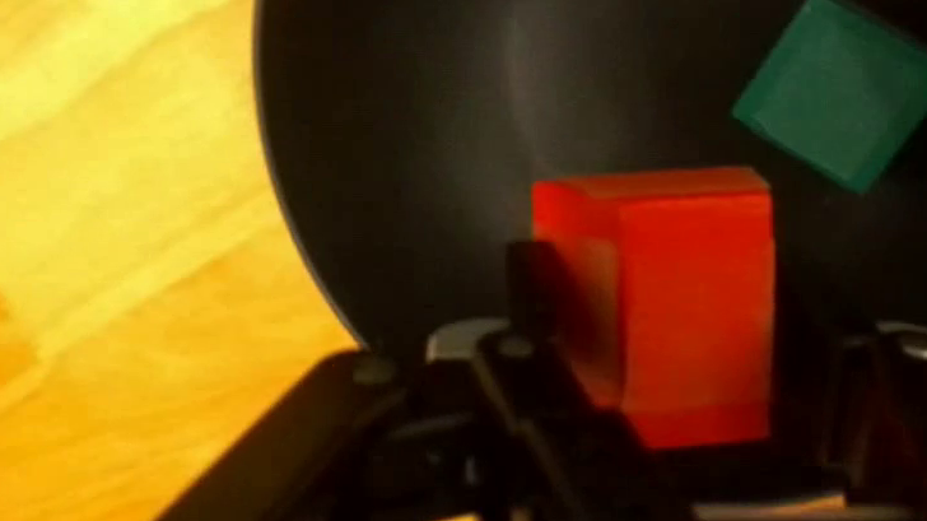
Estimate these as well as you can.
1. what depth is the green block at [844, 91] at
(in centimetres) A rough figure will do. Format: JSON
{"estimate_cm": 20}
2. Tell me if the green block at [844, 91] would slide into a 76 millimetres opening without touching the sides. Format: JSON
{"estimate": true}
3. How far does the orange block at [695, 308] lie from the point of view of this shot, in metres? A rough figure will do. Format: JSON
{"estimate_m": 0.14}
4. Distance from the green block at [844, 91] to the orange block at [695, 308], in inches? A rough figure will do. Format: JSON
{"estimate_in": 3}
